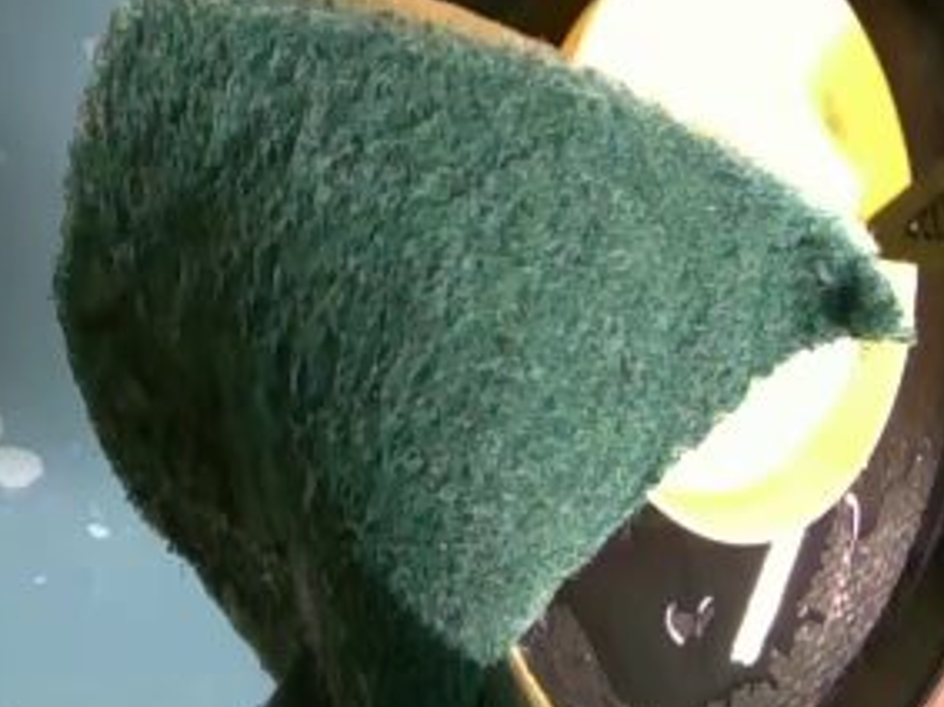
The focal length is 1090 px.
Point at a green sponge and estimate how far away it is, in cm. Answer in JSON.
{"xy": [435, 285], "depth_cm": 8.2}
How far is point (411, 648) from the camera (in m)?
0.080
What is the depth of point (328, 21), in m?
0.084
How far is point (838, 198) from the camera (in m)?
0.391
